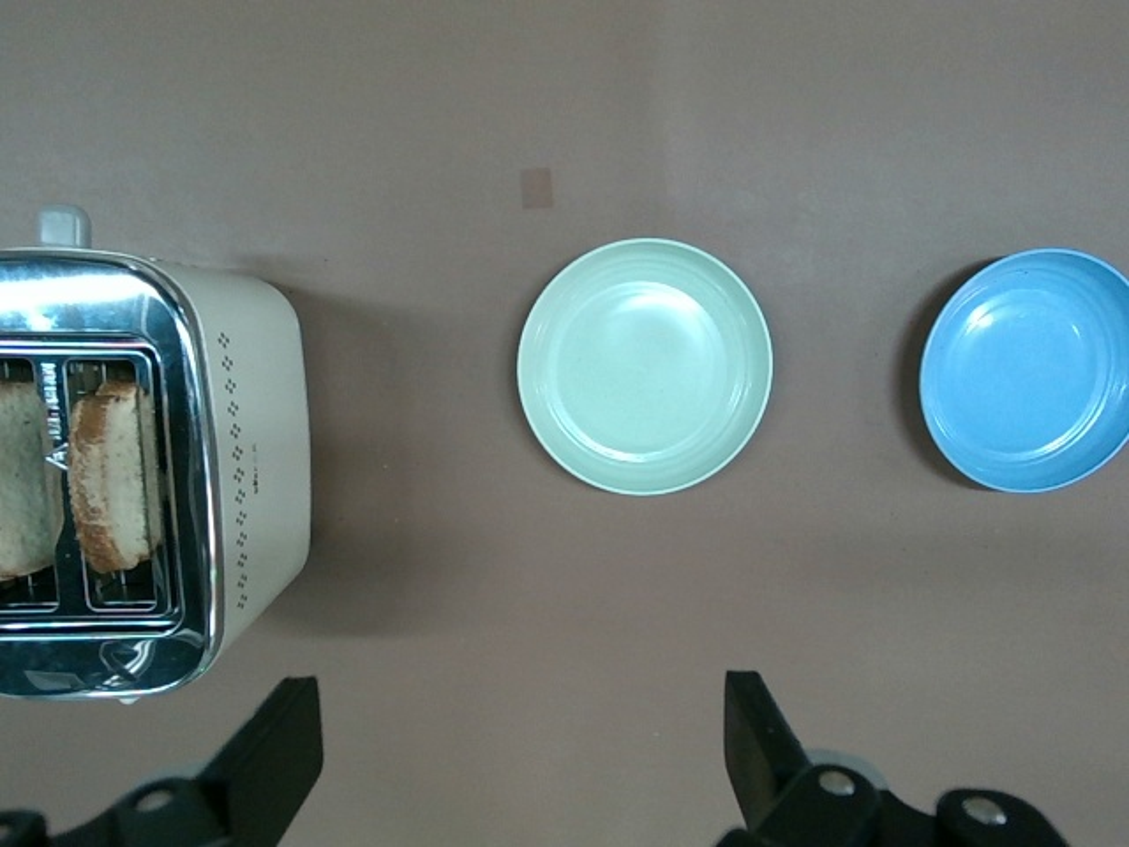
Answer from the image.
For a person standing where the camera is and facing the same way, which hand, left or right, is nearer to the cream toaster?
left
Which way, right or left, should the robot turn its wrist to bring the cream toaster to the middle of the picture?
left
